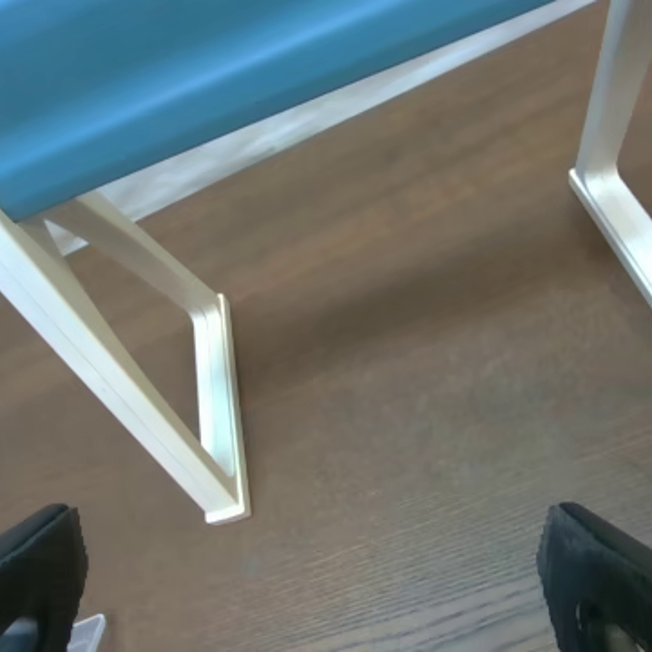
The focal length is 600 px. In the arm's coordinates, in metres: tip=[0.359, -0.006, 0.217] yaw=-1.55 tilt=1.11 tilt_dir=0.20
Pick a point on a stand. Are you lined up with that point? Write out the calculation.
Stand: at (187, 73)
Where the gripper would land if it went straight down: below the picture
Gap right in the picture ≈ -0.046 m
Gap up in the picture ≈ 0.151 m
Picture right, in the arm's axes = (cos(yaw), sin(yaw)) = (cos(-1.55), sin(-1.55)) = (0.021, -1.000)
Picture up, in the arm's axes = (-sin(yaw), cos(yaw)) = (1.000, 0.021)
Move = gap right × picture right + gap up × picture up = -0.046 × (0.021, -1.000) + 0.151 × (1.000, 0.021) = (0.150, 0.049) m
Target = tip + move = (0.359, -0.006) + (0.150, 0.049) = (0.509, 0.043) m
Length of the move = √(0.150² + 0.049²) = 0.158 m
Lined up (within 0.02 m)? 0.158 ≥ 0.02, so no
